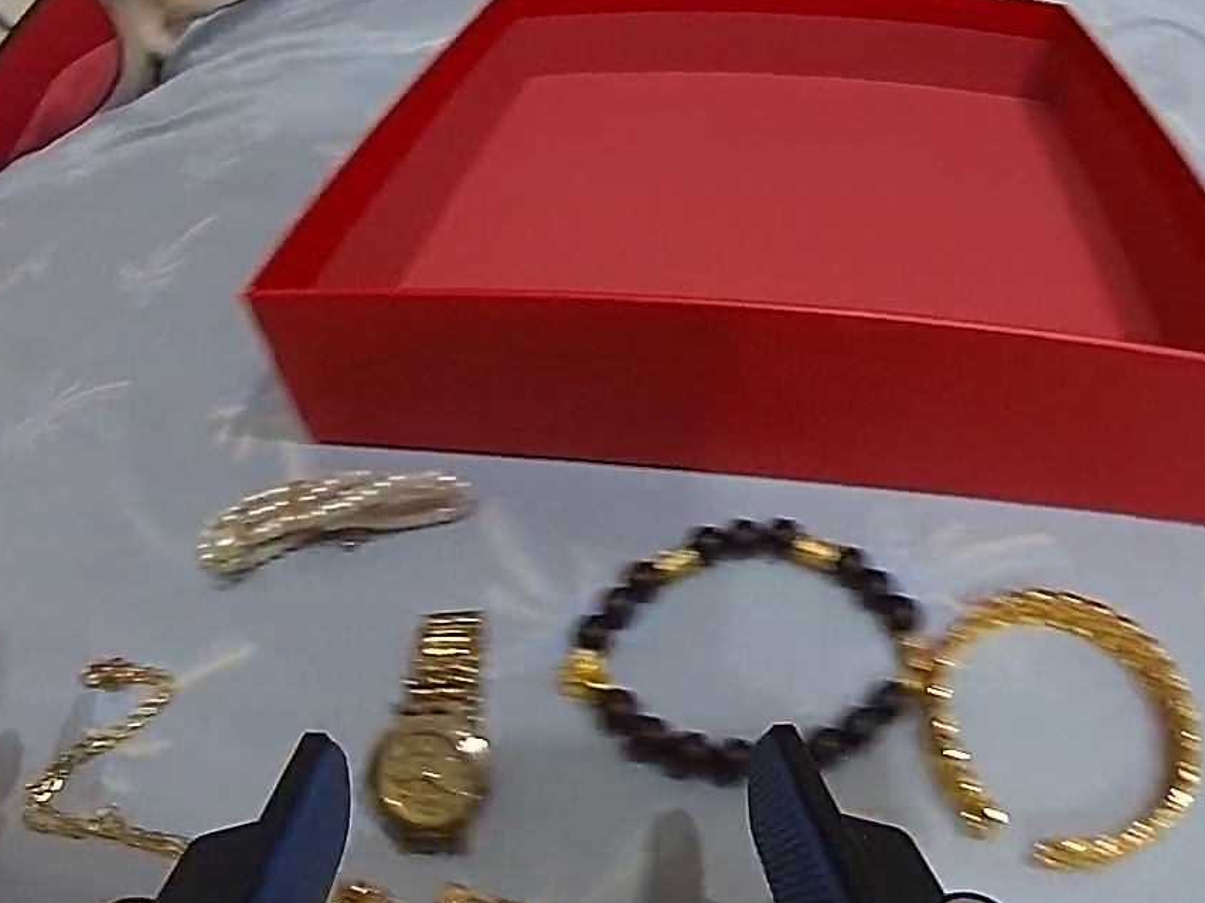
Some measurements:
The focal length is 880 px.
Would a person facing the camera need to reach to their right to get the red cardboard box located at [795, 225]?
no
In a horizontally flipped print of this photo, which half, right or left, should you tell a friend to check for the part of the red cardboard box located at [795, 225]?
left
